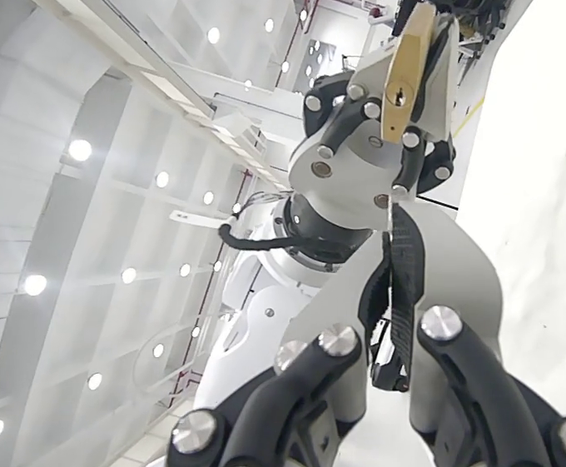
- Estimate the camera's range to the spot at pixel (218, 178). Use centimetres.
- 660.5 centimetres.
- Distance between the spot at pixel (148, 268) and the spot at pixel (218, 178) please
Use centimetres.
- 178.4 centimetres.
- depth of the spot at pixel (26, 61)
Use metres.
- 3.355 metres.
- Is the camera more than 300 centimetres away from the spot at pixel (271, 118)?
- Yes.
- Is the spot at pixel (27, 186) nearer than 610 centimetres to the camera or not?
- Yes.
